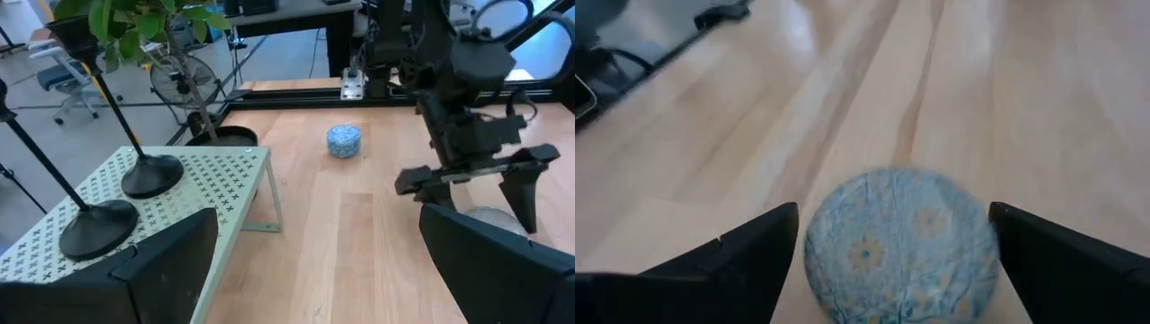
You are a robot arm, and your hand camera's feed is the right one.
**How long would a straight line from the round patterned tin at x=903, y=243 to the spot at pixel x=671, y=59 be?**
Around 29.2 centimetres, point to point.

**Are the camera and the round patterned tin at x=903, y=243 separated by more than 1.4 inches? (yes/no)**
yes

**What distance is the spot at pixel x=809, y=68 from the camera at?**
It's roughly 24.1 centimetres from the lens.

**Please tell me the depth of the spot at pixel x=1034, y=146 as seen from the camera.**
It's about 16.6 centimetres away.

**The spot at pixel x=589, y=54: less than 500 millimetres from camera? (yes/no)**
yes

